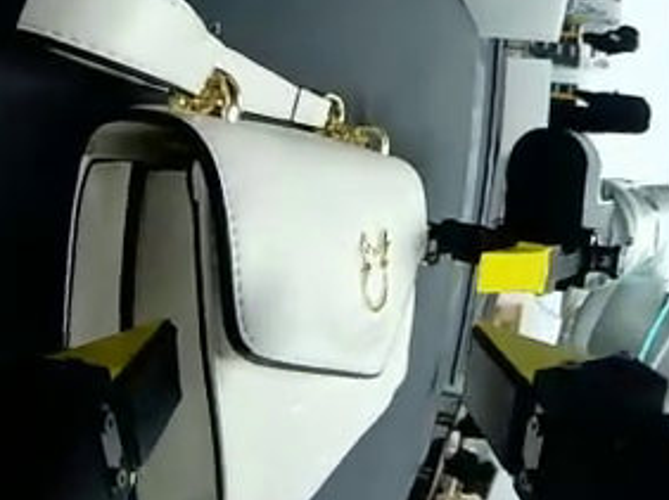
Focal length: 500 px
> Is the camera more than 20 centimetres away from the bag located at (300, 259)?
No
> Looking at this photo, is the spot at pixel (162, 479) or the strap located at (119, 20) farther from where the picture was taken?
The spot at pixel (162, 479)
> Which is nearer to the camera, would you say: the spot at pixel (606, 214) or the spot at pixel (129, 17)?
The spot at pixel (129, 17)
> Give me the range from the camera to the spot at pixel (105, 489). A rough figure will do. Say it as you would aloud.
Seven centimetres
